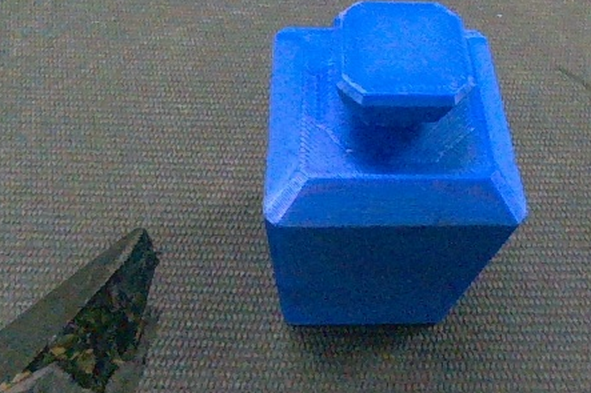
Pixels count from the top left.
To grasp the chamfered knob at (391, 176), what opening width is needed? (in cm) roughly 4.3 centimeters
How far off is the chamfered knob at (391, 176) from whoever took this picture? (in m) It's about 0.090 meters away.
